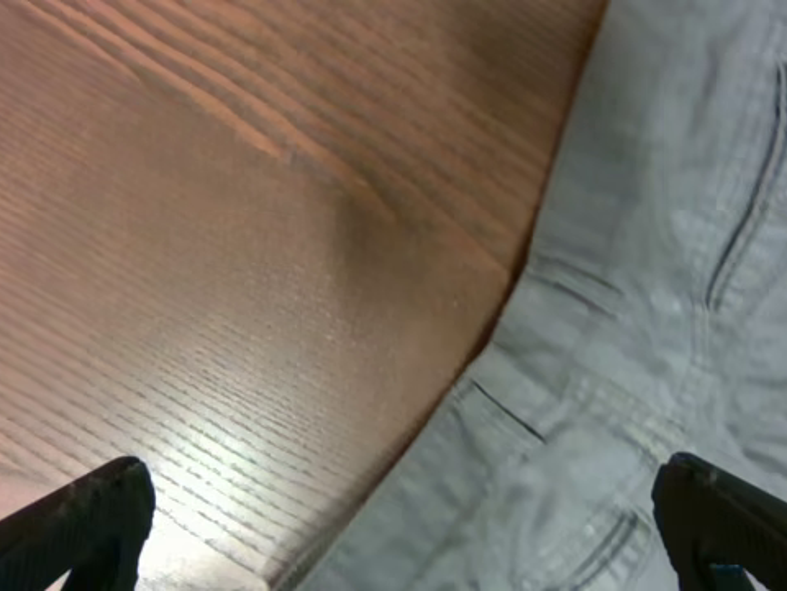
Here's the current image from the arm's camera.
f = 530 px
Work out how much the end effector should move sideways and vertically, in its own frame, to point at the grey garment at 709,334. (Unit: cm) Right by 16.3 centimetres / down by 7.1 centimetres
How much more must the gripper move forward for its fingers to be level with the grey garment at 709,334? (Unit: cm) 17.6 centimetres
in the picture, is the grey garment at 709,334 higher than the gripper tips Yes
